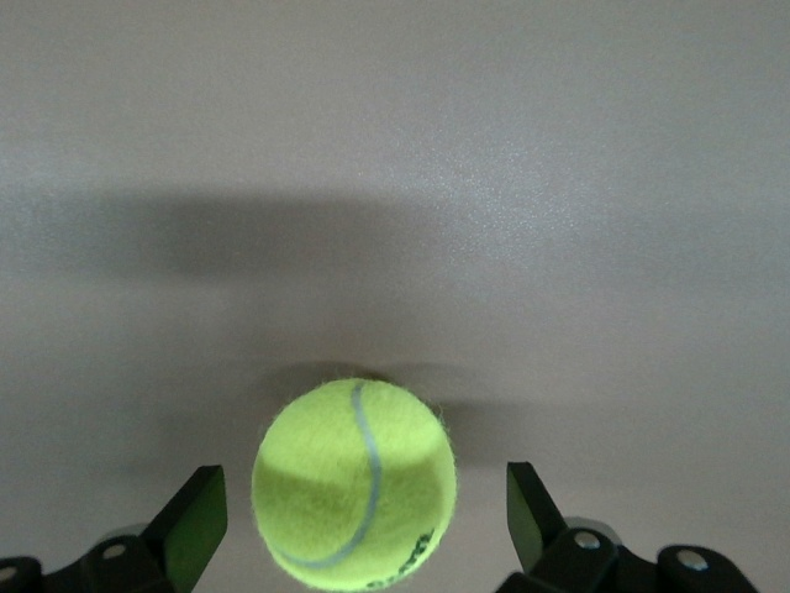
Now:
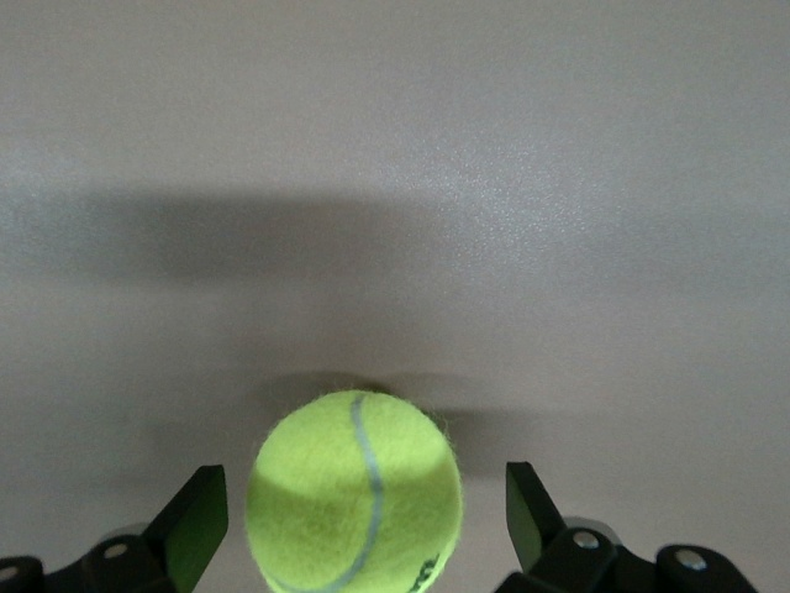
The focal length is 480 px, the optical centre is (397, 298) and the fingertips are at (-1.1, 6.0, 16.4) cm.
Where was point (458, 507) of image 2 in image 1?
[452, 487]
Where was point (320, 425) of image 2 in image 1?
[322, 409]
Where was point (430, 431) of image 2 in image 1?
[425, 416]
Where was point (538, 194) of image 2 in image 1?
[529, 193]
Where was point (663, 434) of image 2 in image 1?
[650, 422]
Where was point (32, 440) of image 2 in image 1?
[48, 427]
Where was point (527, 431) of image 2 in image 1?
[519, 419]
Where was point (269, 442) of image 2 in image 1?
[275, 426]
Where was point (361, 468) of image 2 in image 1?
[361, 449]
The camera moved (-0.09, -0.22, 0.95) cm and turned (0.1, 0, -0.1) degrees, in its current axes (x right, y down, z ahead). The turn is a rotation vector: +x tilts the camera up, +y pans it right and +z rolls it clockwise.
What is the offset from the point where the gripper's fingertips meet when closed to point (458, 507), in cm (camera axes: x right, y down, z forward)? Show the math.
In image 1: (452, 487)
Lens distortion: small
With the camera's turn undone = (452, 487) rotated by (-0.1, 0, 0.1) degrees = (452, 488)
Disparity in y = 488 - 507 = -19 px
Pixels from centre = 488 - 298 = 190 px
Depth = (focal length × move down - pixels from centre × move ahead) / disparity = (480 × (-0.22) - 190 × 0.95) / (-19) = (-105.6 - 180.5) / (-19) = -286.1 / (-19) = 15.1 cm
Right of the camera = (x - centre x) × depth / focal length = (458 - 397) × 15.1 / 480 = 1.9 cm
Down from the camera = (y - centre y) × depth / focal length = (507 - 298) × 15.1 / 480 = 6.6 cm
Offset = (right, down, depth) - fingertips = (1.9, 6.6, 15.1) - (-1.1, 6.0, 16.4) = (3.0, 0.6, -1.3) cm
Would the fingertips close on that exact spot? maybe
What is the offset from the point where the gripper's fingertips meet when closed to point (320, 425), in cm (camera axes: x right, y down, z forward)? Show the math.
In image 1: (322, 409)
Lens distortion: small
With the camera's turn undone = (322, 409) rotated by (-0.1, 0, 0.1) degrees = (322, 410)
Disparity in y = 410 - 425 = -15 px
Pixels from centre = 410 - 298 = 112 px
Depth = (focal length × move down - pixels from centre × move ahead) / disparity = (480 × (-0.22) - 112 × 0.95) / (-15) = (-105.6 - 106.4) / (-15) = -212 / (-15) = 14.1 cm
Right of the camera = (x - centre x) × depth / focal length = (320 - 397) × 14.1 / 480 = -2.3 cm
Down from the camera = (y - centre y) × depth / focal length = (425 - 298) × 14.1 / 480 = 3.7 cm
Offset = (right, down, depth) - fingertips = (-2.3, 3.7, 14.1) - (-1.1, 6.0, 16.4) = (-1.2, -2.3, -2.3) cm
Would the fingertips close on that exact spot? no
